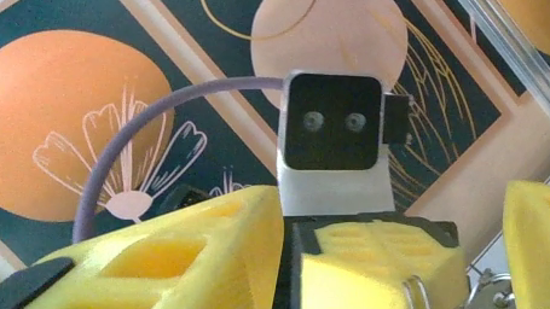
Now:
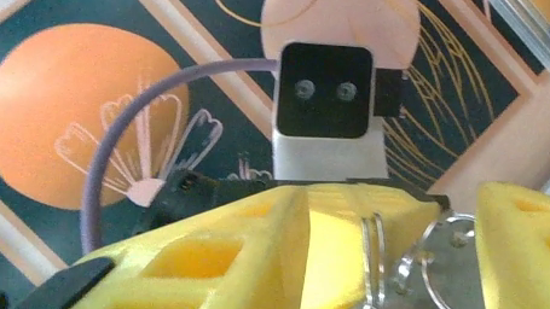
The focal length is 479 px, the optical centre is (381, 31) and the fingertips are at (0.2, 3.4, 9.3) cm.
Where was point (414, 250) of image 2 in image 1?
out of view
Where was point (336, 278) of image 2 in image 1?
out of view
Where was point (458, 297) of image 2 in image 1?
out of view
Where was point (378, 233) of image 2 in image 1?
[424, 303]
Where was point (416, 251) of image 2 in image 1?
out of view
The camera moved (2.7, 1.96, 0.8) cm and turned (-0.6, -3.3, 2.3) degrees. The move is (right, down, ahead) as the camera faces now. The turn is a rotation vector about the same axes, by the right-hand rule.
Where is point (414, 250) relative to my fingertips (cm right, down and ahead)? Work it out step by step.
Same point in image 1: out of view, so can't triangulate
Estimated depth ~ 12.2 cm
Right of the camera = (x - centre x) * depth / focal length = (414 - 381) * 12.2 / 479 = 0.8 cm
Down from the camera = (y - centre y) * depth / focal length = (250 - 31) * 12.2 / 479 = 5.6 cm
From the fingertips = (right, down, depth) - fingertips = (0.8, 5.6, 12.2) - (0.2, 3.4, 9.3) = (0.6, 2.2, 2.9) cm
Between the fingers? no
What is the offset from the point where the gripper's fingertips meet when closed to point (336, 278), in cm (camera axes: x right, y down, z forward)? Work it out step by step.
Same point in image 1: out of view, so can't triangulate
Estimated depth ~ 11.7 cm
Right of the camera = (x - centre x) * depth / focal length = (336 - 381) * 11.7 / 479 = -1.1 cm
Down from the camera = (y - centre y) * depth / focal length = (278 - 31) * 11.7 / 479 = 6.0 cm
From the fingertips = (right, down, depth) - fingertips = (-1.1, 6.0, 11.7) - (0.2, 3.4, 9.3) = (-1.3, 2.6, 2.4) cm
Between the fingers? no
